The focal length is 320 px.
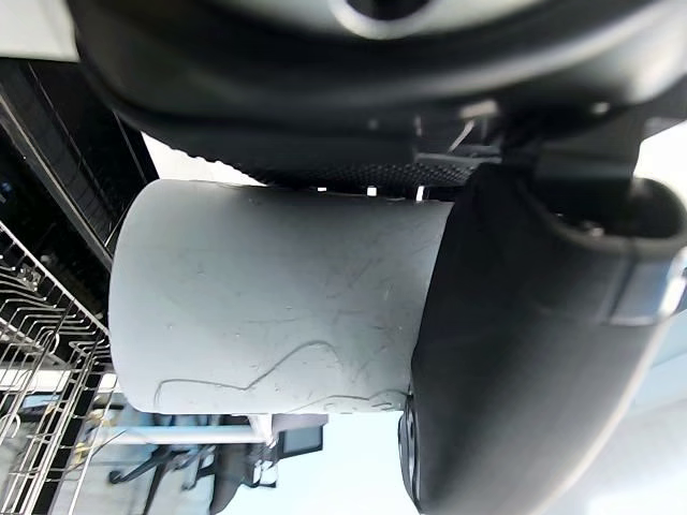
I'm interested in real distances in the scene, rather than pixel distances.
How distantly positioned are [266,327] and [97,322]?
66.0 cm

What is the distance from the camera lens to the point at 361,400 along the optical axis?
7.8 centimetres

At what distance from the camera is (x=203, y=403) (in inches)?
3.04

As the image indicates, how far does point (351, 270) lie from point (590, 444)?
54 mm

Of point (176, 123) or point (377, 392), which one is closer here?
point (176, 123)

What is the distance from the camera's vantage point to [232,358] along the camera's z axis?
2.91 inches

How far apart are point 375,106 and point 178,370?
0.07 m

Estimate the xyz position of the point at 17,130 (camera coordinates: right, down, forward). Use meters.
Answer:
(-0.298, -0.125, 0.272)

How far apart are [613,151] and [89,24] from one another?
0.07 meters

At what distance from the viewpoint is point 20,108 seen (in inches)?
10.27

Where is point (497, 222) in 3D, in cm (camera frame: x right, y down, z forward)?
(2.0, -0.7, 4.6)

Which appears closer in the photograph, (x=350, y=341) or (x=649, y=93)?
(x=649, y=93)

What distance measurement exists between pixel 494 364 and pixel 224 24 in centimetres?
5.9

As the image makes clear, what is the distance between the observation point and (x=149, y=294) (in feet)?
0.24

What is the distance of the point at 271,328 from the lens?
0.07 metres

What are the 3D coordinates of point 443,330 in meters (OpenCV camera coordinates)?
(0.015, 0.010, 0.058)

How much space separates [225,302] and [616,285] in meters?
0.07

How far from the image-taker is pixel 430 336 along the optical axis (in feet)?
0.20

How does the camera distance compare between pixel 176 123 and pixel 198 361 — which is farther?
pixel 198 361

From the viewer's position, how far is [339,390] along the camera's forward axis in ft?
0.25

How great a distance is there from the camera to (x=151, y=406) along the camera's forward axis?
0.08 meters
